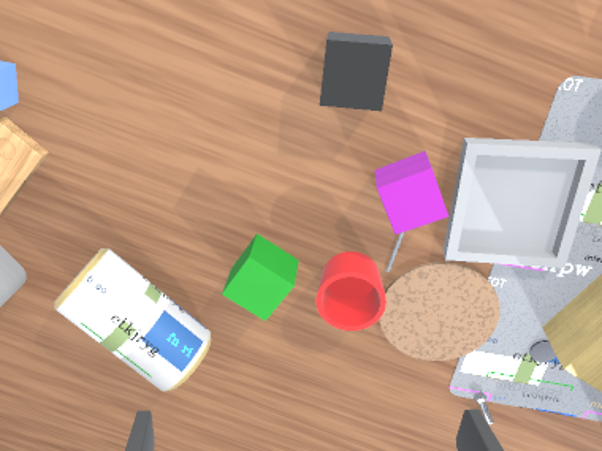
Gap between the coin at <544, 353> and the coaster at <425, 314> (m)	0.04 m
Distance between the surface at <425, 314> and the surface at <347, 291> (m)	0.07 m
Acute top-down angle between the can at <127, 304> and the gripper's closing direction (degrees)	42 deg
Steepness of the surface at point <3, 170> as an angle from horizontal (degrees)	0 deg
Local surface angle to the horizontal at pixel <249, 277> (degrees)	1 deg
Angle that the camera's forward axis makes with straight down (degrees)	25 deg
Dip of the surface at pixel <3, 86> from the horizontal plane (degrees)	89 deg
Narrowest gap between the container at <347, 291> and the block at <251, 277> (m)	0.02 m
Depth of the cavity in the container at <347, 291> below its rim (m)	0.03 m
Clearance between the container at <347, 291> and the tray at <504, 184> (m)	0.05 m
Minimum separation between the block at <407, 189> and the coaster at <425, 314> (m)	0.05 m
